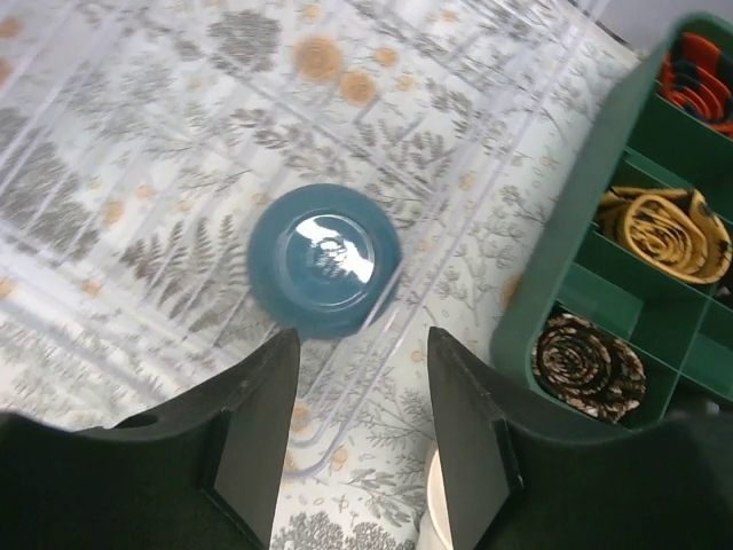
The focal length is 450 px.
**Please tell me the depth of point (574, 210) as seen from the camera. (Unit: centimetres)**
About 32.9 cm

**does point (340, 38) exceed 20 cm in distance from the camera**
Yes

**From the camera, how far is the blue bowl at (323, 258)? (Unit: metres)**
About 0.299 m

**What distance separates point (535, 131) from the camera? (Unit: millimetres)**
About 390 mm

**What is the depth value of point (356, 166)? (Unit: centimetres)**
About 36.8 cm

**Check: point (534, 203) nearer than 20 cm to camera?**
No

